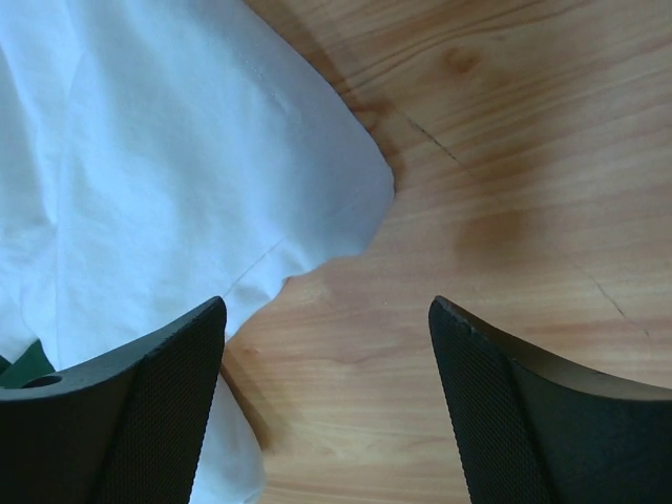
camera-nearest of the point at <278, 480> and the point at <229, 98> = point at <229, 98>
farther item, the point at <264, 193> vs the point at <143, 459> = point at <264, 193>
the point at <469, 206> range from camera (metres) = 0.147
